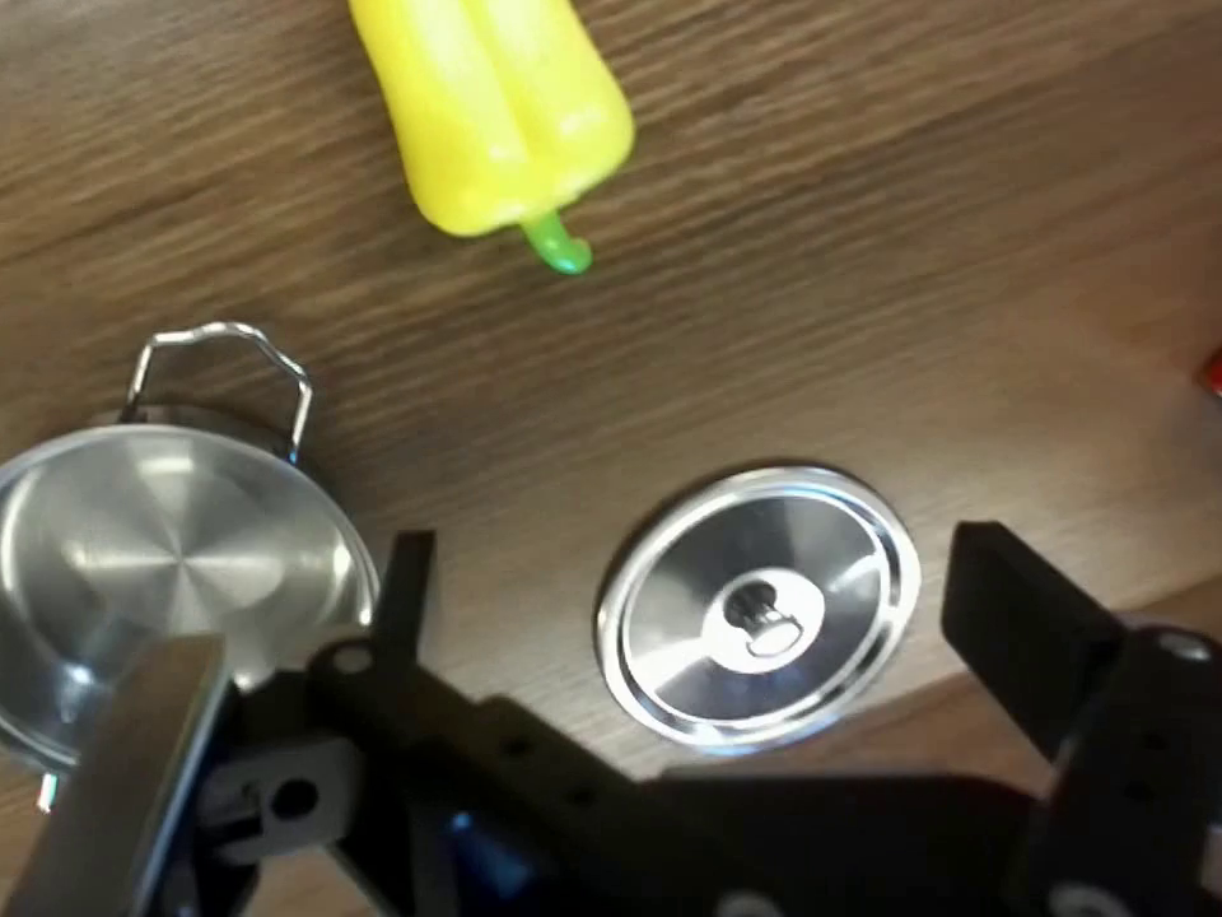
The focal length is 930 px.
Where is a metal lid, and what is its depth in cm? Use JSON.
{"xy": [763, 583], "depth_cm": 27.5}
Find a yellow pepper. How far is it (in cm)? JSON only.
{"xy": [508, 110], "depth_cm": 18.5}
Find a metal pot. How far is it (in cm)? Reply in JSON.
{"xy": [147, 533], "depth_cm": 23.9}
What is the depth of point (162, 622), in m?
0.249
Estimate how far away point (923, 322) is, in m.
0.251
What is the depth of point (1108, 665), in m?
0.120
